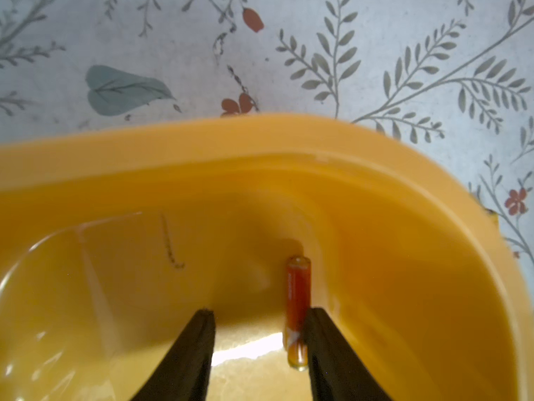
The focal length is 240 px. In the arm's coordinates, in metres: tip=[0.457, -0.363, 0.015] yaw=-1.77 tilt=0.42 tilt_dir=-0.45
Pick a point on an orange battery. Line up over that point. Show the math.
Orange battery: pixel (299, 263)
Spot straight below the gripper: (266, 320)
Offset right in the picture ≈ 0.012 m
Offset up in the picture ≈ 0.023 m
Picture right, in the arm's axes = (cos(yaw), sin(yaw)) = (cos(-1.77), sin(-1.77)) = (-0.198, -0.980)
Picture up, in the arm's axes = (-sin(yaw), cos(yaw)) = (0.980, -0.198)
Move = offset right · picture right + offset up · picture up = 0.012 · (-0.198, -0.980) + 0.023 · (0.980, -0.198) = (0.020, -0.016) m
New position = tip + move = (0.457, -0.363) + (0.020, -0.016) = (0.477, -0.379) m
Length of the move = √(0.020² + (-0.016)²) = 0.026 m
Lined up before the move (within 0.02 m)? 0.026 ≥ 0.02, so no
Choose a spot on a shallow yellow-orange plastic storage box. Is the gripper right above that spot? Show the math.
Shallow yellow-orange plastic storage box: pixel (111, 231)
Spot straight below the gripper: (266, 320)
Offset right in the picture ≈ -0.056 m
Offset up in the picture ≈ 0.037 m
Picture right, in the arm's axes = (cos(yaw), sin(yaw)) = (cos(-1.77), sin(-1.77)) = (-0.198, -0.980)
Picture up, in the arm's axes = (-sin(yaw), cos(yaw)) = (0.980, -0.198)
Move = offset right · picture right + offset up · picture up = -0.056 · (-0.198, -0.980) + 0.037 · (0.980, -0.198) = (0.047, 0.048) m
New position = tip + move = (0.457, -0.363) + (0.047, 0.048) = (0.504, -0.315) m
Length of the move = √(0.047² + 0.048²) = 0.067 m
Lined up (within 0.02 m)? 0.067 ≥ 0.02, so no
